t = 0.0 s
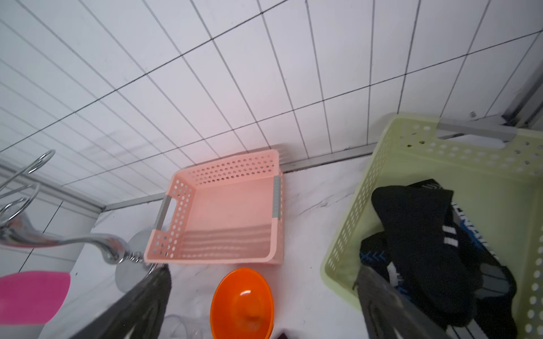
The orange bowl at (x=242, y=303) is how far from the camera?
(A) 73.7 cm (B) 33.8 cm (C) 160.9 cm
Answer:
(B) 33.8 cm
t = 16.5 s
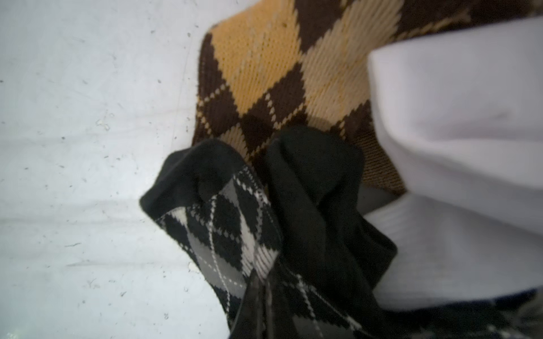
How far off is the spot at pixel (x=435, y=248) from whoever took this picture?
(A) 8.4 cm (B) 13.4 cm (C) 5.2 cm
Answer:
(A) 8.4 cm
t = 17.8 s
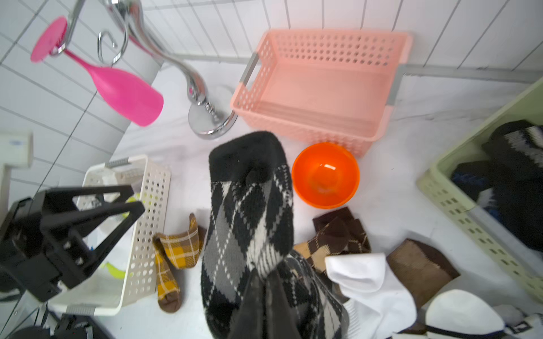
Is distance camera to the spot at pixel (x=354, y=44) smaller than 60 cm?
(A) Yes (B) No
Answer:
(A) Yes
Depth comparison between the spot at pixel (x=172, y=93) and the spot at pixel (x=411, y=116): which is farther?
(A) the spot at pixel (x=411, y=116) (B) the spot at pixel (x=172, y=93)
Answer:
(B) the spot at pixel (x=172, y=93)
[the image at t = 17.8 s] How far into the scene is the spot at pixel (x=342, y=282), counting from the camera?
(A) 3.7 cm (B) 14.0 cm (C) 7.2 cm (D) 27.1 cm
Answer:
(D) 27.1 cm
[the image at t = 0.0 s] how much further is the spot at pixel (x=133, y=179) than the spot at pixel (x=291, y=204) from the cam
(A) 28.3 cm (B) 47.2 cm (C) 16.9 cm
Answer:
(C) 16.9 cm
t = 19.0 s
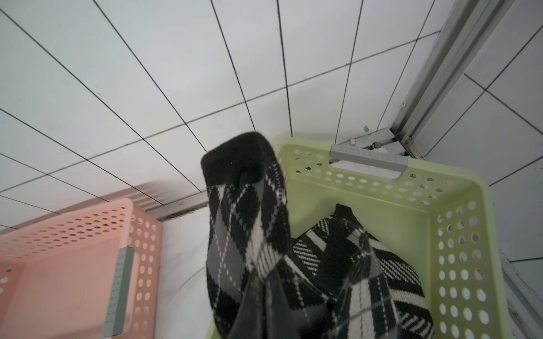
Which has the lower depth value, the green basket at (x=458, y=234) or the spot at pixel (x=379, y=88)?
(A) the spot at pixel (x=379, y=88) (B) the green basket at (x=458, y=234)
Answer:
(B) the green basket at (x=458, y=234)
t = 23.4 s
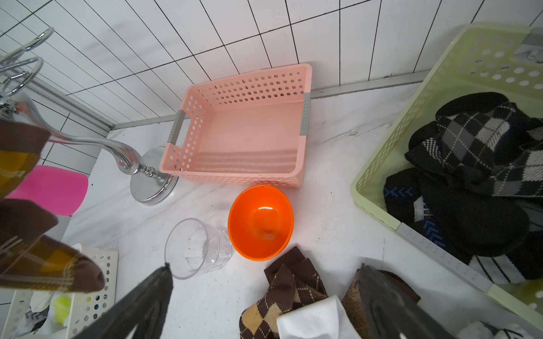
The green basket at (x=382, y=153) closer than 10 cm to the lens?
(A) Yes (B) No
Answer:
(B) No
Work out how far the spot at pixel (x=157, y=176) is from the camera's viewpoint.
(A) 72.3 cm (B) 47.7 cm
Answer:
(B) 47.7 cm
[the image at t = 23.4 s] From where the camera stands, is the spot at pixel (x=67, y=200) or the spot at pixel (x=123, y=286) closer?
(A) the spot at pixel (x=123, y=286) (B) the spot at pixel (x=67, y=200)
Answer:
(B) the spot at pixel (x=67, y=200)
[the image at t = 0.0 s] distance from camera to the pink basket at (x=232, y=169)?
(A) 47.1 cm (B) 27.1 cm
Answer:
(A) 47.1 cm
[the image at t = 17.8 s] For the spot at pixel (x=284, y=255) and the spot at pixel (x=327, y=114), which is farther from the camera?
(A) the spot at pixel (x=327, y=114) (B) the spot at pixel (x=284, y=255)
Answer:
(A) the spot at pixel (x=327, y=114)
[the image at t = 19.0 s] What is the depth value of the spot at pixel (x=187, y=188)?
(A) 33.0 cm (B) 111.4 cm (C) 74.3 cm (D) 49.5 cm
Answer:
(A) 33.0 cm
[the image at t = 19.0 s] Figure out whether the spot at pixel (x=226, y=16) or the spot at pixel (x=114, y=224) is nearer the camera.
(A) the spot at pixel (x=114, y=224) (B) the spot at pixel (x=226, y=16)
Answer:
(B) the spot at pixel (x=226, y=16)
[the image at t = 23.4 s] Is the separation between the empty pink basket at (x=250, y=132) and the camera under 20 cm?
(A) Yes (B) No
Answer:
(B) No
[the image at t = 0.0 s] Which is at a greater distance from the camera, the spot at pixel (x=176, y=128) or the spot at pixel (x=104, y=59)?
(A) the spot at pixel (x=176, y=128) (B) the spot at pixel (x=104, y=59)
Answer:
(A) the spot at pixel (x=176, y=128)
